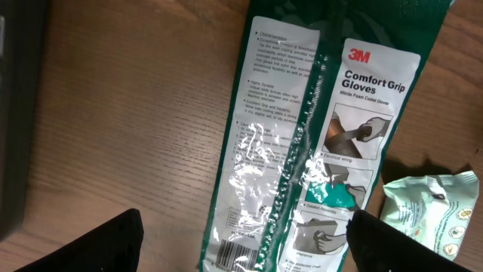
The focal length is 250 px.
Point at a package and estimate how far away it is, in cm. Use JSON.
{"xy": [334, 53], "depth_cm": 17.7}
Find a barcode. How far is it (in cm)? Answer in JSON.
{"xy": [235, 257], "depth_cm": 22.9}
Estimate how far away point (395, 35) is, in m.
0.176
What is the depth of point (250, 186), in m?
0.209
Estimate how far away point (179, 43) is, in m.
0.193
